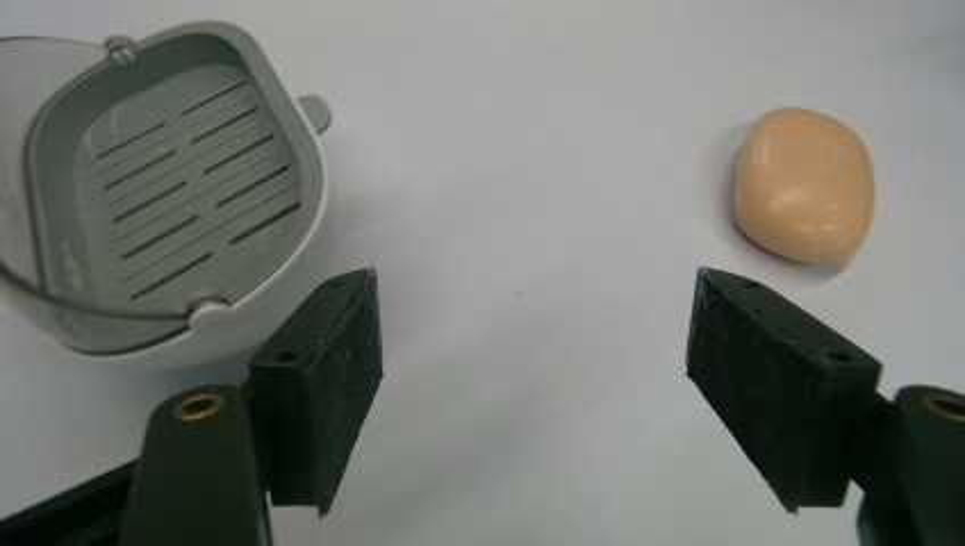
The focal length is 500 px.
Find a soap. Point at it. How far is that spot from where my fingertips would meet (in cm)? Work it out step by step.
Where the fingertips would meet: pixel (524, 306), depth ~ 11.4 cm
Soap: pixel (804, 185), depth ~ 20.4 cm
Ahead = object depth - fingertip depth = 20.4 - 11.4 = 9.0 cm
Right of the fingertips ~ 12.4 cm
Down from the fingertips ~ -4.4 cm
Straight-line distance = sqrt(ahead**2 + right**2 + down**2) = sqrt(9.0**2 + 12.4**2 + (-4.4)**2) = 15.9 cm
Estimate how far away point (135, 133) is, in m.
0.174
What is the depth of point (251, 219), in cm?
14.7
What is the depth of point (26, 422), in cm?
14.4
